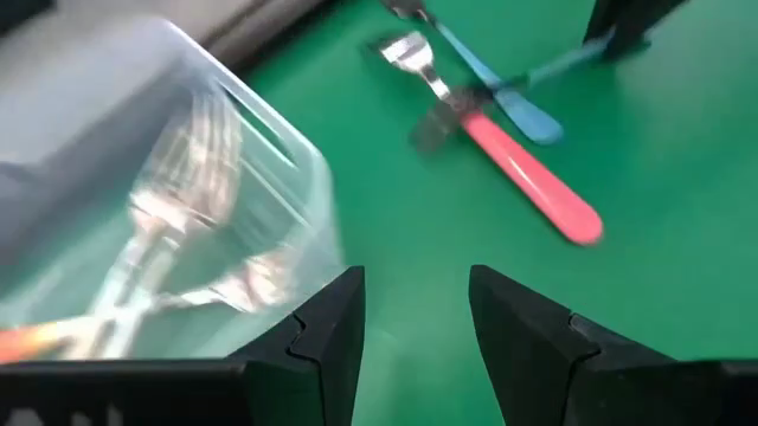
Q: I'm wondering whether the pink handle is less wide than 4 centimeters. (Y/N)
A: Y
Q: In the real world, how long is the pink handle? Tell me briefly.
A: Tip to tip, the pink handle measures about 9.1 centimeters.
